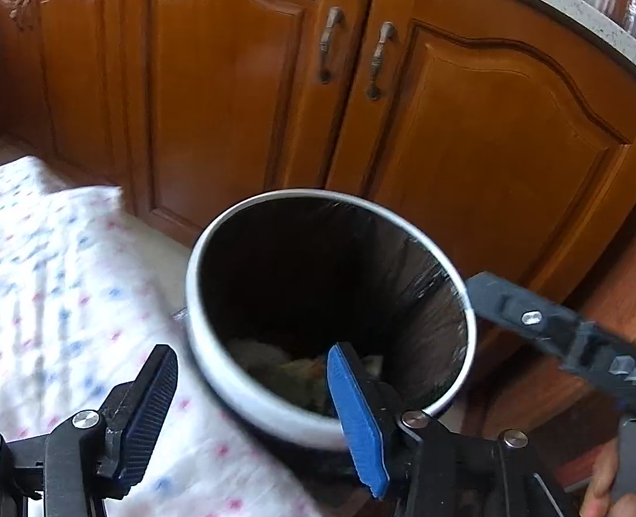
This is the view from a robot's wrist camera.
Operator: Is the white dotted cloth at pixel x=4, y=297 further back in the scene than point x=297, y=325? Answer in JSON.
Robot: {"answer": false}
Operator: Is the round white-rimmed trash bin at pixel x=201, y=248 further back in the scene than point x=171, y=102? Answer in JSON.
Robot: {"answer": false}
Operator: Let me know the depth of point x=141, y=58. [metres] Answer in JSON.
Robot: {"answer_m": 0.530}
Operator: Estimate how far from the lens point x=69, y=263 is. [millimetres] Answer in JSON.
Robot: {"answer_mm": 207}
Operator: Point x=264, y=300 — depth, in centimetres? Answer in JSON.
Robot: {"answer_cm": 31.6}
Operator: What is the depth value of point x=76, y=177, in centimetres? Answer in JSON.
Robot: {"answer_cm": 84.7}
